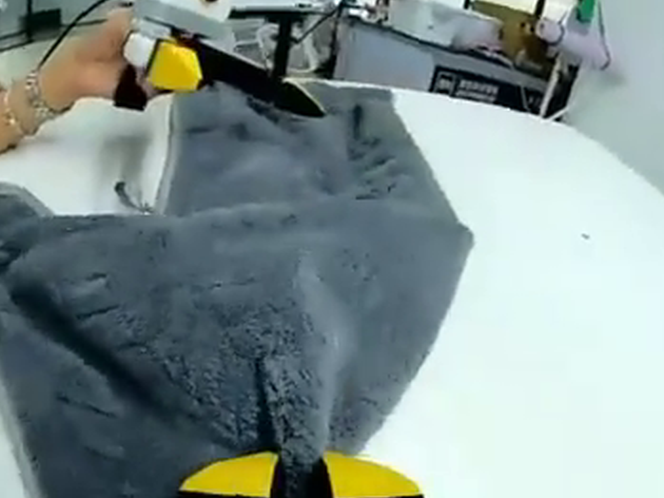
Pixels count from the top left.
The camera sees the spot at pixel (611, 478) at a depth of 0.151 metres.
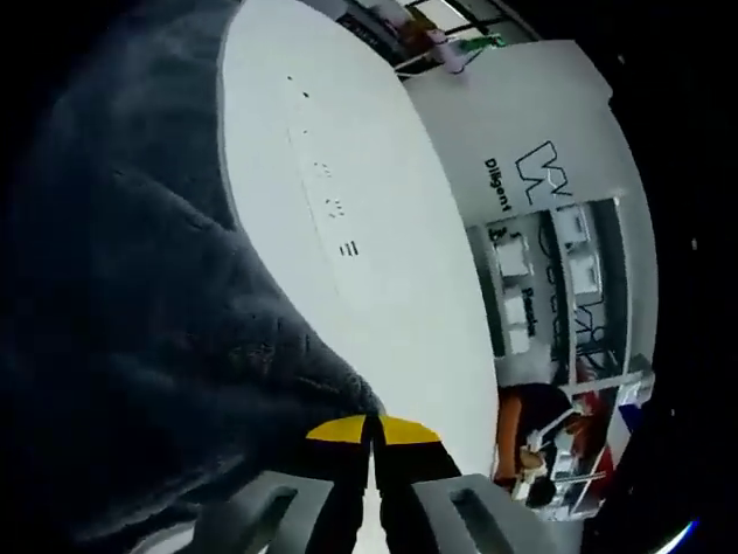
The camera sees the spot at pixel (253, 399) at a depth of 0.109 metres.
